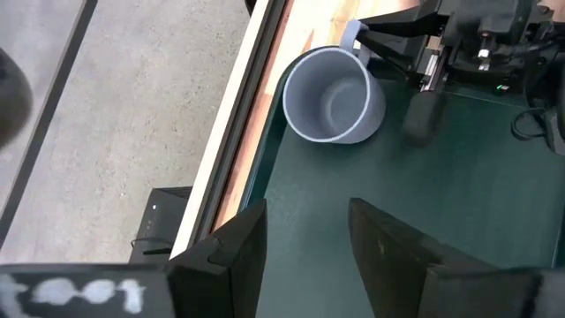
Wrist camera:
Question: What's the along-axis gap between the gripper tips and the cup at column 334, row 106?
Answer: 26 centimeters in the pointing direction.

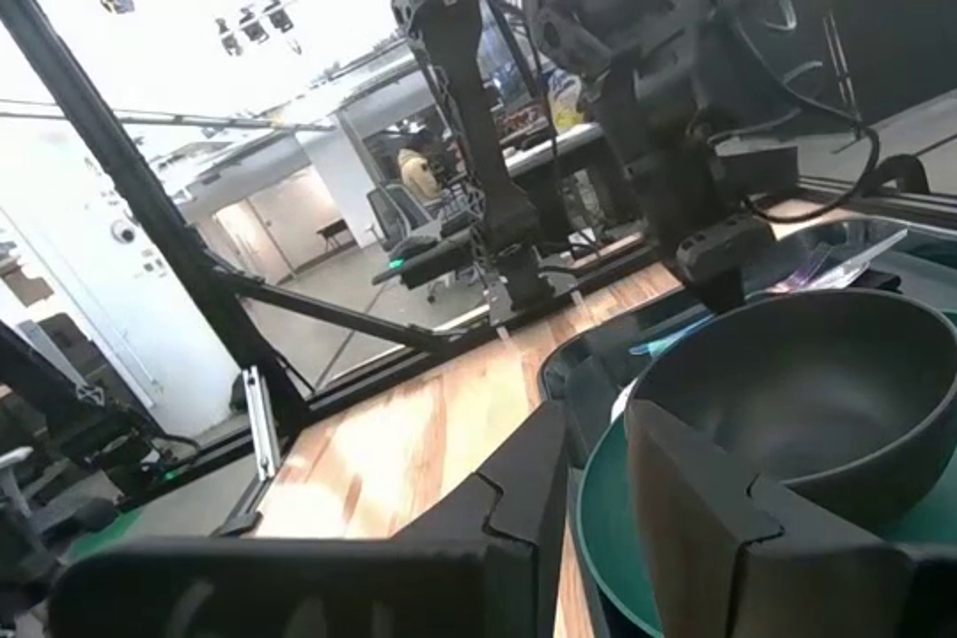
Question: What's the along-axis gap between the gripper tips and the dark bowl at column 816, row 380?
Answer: 20 centimeters in the pointing direction.

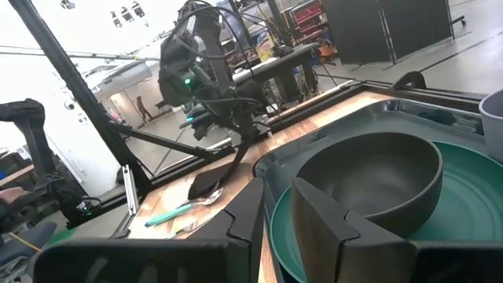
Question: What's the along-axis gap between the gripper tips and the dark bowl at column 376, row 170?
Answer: 20 centimeters in the pointing direction.

